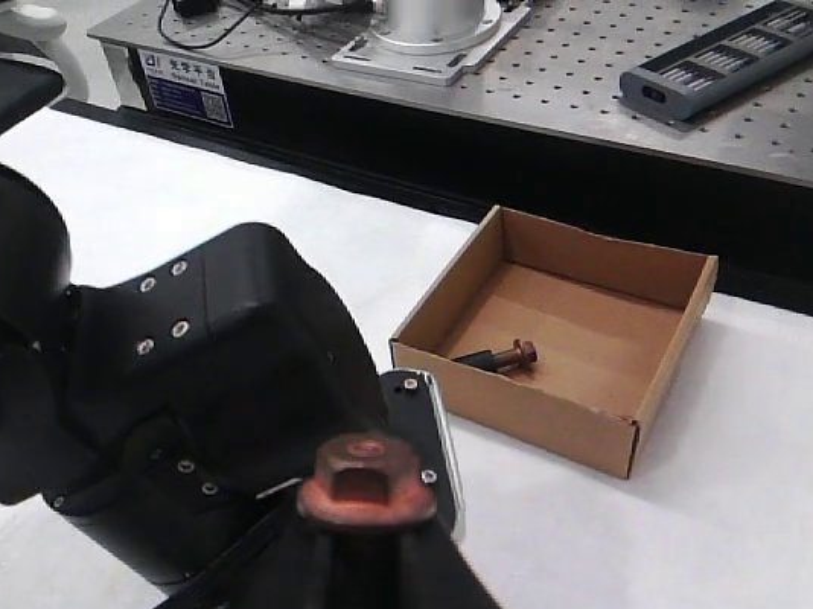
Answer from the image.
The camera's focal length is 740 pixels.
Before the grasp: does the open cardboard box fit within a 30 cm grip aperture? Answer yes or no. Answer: yes
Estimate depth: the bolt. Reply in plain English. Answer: The camera sees the bolt at a depth of 10.4 cm.
